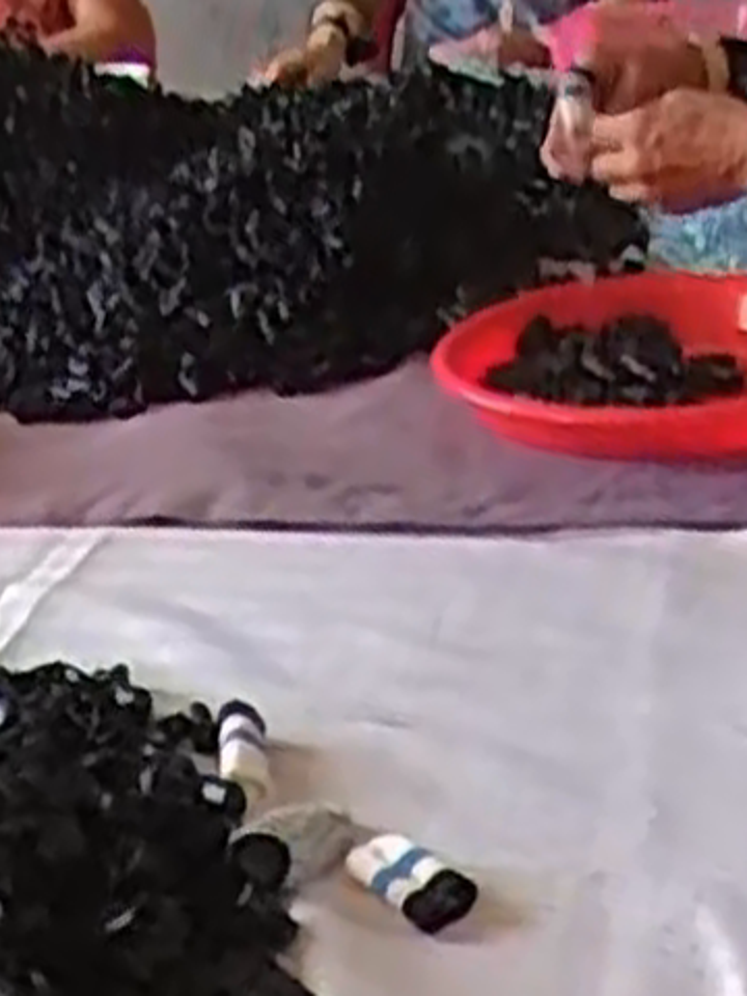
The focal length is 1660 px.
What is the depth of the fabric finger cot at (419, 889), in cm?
50.5
